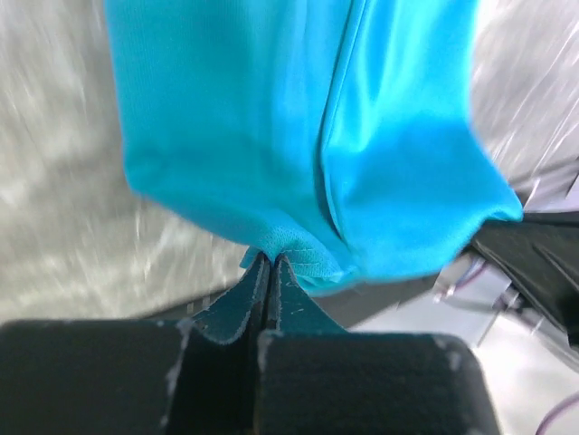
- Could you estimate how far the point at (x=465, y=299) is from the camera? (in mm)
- 574 millimeters
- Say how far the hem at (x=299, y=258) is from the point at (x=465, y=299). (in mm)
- 519 millimeters
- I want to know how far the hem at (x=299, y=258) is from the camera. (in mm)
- 154 millimeters
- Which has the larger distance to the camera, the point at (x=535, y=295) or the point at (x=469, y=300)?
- the point at (x=469, y=300)
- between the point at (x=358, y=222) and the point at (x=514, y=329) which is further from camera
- the point at (x=514, y=329)
